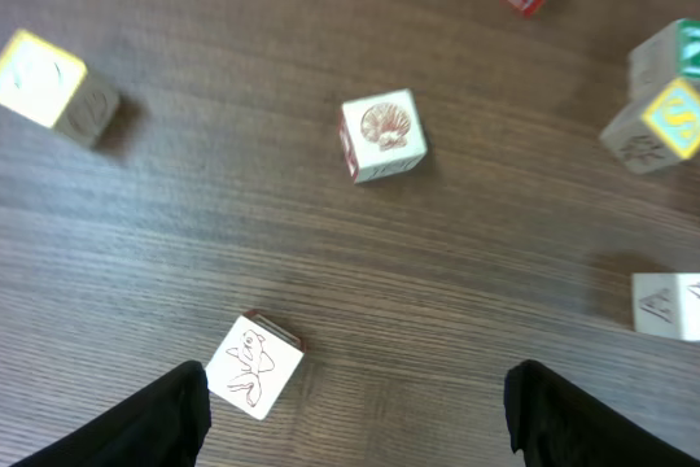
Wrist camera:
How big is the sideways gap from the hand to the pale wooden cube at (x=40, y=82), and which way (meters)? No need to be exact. left by 0.13 m
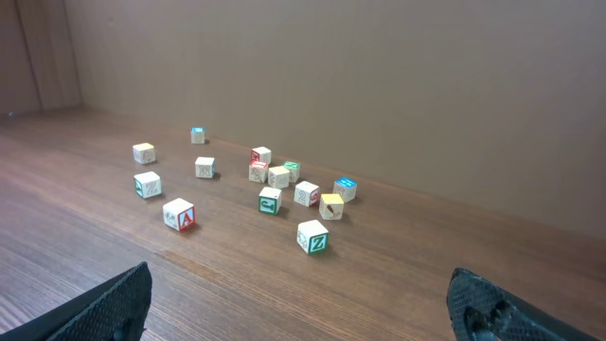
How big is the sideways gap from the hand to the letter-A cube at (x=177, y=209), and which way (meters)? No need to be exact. left by 0.17 m
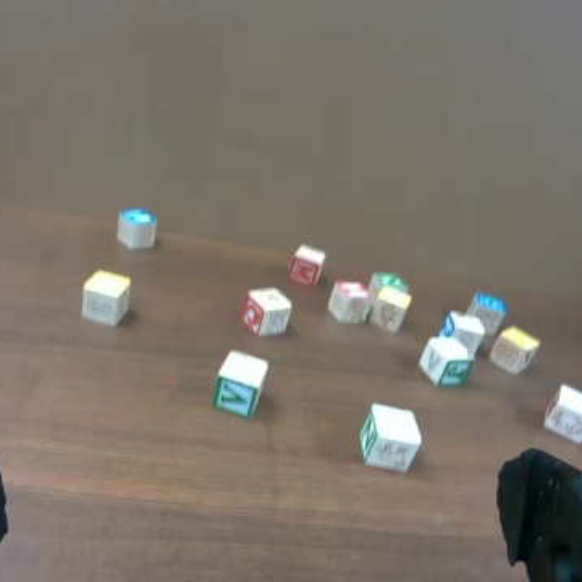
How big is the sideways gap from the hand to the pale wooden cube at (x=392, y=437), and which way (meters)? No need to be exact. right by 0.09 m
